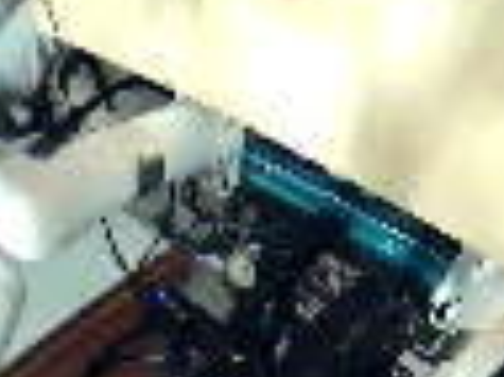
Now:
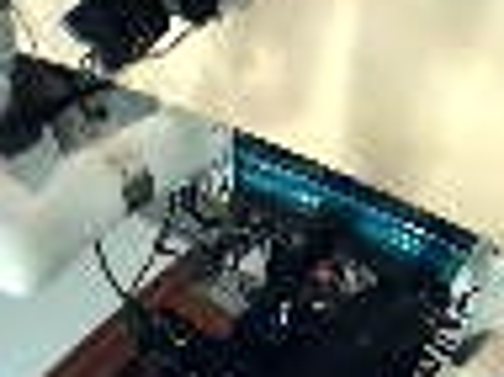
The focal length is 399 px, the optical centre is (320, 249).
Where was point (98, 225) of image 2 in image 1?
[108, 203]
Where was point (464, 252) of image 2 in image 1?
[448, 262]
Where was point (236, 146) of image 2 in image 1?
[244, 145]
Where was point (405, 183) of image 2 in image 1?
[403, 194]
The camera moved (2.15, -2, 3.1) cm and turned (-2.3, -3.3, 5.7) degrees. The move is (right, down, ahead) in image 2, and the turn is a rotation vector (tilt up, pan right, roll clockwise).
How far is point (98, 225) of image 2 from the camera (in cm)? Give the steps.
In image 1: (108, 203)
Lens distortion: too large to triangulate
Estimated depth ≈ 38.5 cm
